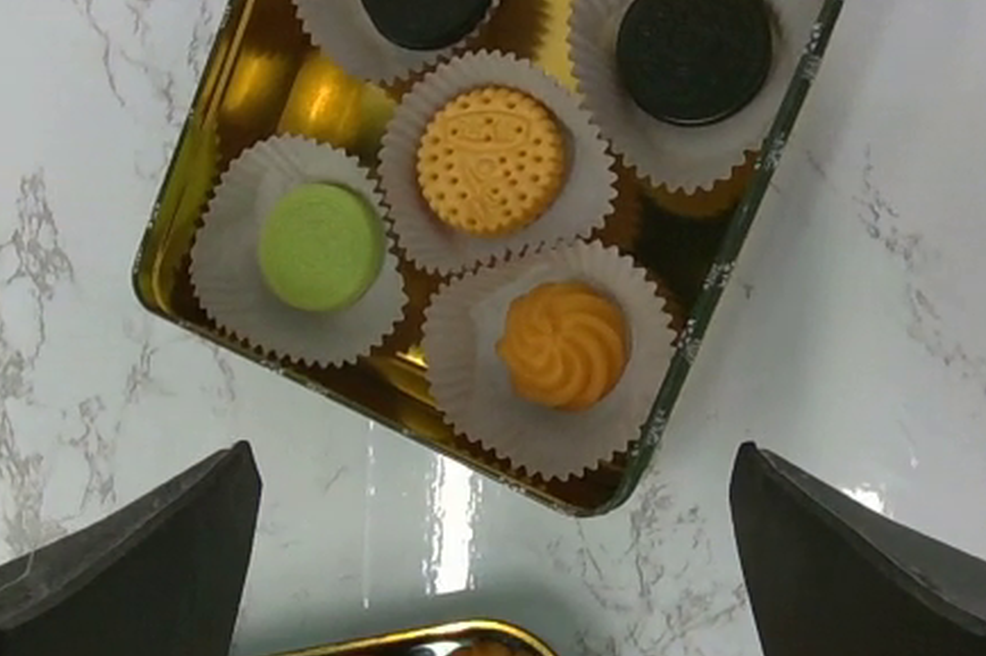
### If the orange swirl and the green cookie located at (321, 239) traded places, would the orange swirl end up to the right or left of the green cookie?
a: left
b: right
a: left

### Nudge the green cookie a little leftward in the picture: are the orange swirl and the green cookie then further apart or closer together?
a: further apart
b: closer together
a: further apart

